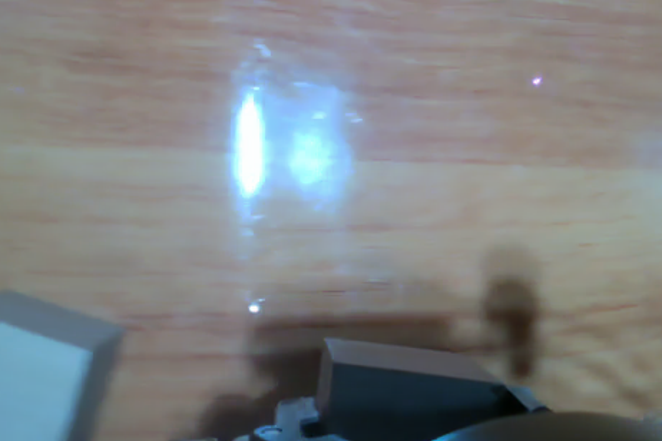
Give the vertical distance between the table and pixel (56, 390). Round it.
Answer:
About 6 centimeters
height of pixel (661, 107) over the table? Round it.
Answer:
About 0 centimeters
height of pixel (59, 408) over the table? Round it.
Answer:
About 6 centimeters
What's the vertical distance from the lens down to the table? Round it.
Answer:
About 32 centimeters
